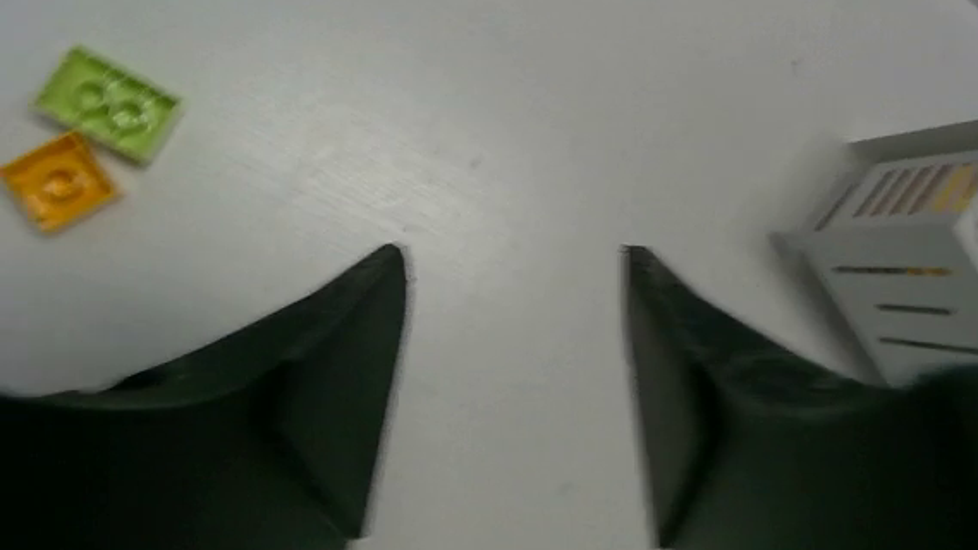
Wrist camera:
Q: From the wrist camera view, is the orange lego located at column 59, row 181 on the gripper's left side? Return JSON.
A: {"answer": true}
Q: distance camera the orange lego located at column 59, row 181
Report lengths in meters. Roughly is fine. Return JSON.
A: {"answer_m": 0.28}
